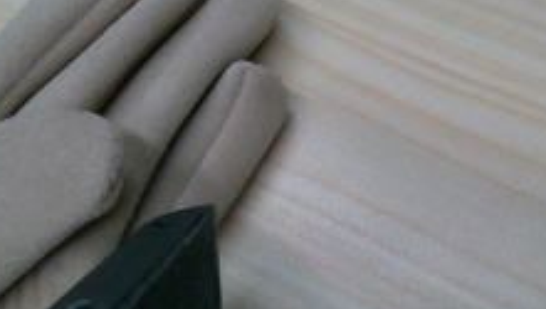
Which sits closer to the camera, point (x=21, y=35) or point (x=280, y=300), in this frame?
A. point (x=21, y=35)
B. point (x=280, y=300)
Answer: B. point (x=280, y=300)
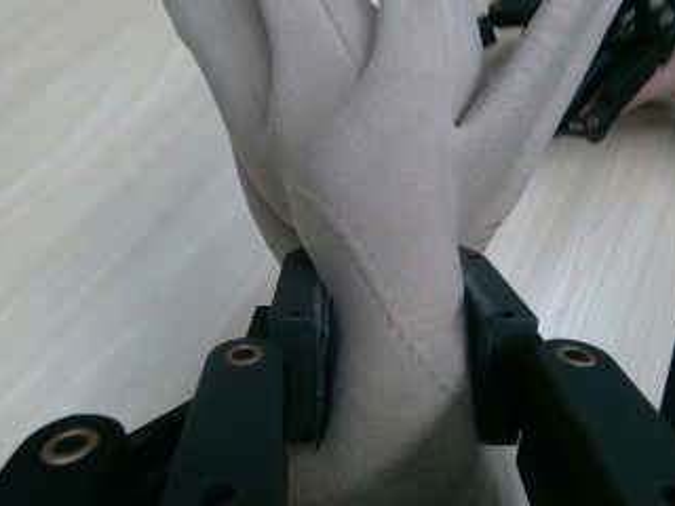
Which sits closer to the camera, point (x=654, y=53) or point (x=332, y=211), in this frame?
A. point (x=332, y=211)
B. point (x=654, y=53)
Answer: A. point (x=332, y=211)
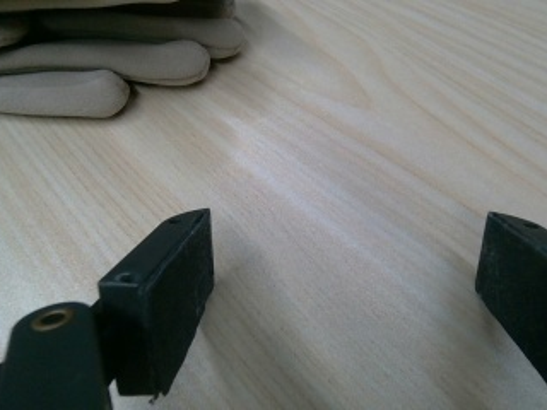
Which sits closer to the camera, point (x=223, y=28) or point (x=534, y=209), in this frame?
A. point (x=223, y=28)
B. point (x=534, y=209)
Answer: B. point (x=534, y=209)
